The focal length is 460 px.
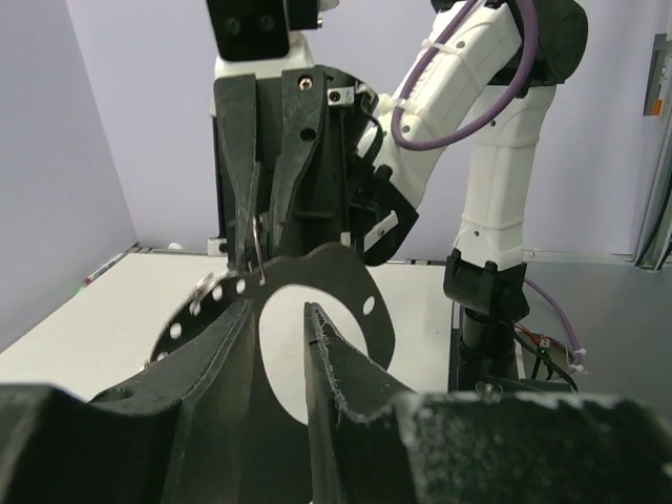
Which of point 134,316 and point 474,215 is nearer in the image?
point 474,215

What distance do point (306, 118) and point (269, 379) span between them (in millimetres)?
127

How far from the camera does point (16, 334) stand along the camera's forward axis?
770mm

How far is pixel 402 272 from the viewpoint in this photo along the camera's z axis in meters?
0.831

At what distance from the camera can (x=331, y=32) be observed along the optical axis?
2.507ft

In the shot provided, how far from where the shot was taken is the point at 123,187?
1020 mm

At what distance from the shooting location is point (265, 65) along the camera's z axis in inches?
9.83

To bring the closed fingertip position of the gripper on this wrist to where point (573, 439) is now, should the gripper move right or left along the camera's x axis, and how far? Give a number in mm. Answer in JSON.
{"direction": "right", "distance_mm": 36}

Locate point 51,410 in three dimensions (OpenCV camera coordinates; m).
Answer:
(-0.022, 0.012, 0.032)

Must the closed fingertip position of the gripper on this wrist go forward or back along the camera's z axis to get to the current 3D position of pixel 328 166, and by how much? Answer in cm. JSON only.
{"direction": "forward", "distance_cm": 8.3}

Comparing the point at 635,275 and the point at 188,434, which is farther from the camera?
the point at 635,275

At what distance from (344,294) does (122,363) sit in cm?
60.0

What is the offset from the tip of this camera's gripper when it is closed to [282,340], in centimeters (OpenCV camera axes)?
(0.1, 1.2, 0.8)

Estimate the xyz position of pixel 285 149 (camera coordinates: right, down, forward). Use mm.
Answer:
(-24, -47, 208)

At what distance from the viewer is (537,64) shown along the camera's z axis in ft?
1.365

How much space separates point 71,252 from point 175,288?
25.0 cm

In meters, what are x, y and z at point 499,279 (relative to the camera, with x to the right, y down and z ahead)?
(0.180, 0.031, 0.523)

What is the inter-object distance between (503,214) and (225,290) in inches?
16.34

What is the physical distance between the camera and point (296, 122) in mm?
218

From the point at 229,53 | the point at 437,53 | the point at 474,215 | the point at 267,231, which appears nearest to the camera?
the point at 267,231

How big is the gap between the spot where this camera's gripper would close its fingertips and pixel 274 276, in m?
0.016

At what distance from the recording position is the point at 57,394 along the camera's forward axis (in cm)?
3.3

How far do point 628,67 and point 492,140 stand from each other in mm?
375

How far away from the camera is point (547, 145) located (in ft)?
2.522

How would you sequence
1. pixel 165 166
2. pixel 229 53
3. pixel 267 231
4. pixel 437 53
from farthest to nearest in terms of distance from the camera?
1. pixel 165 166
2. pixel 437 53
3. pixel 229 53
4. pixel 267 231

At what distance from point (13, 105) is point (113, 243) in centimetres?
35.9

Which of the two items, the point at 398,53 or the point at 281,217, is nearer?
the point at 281,217
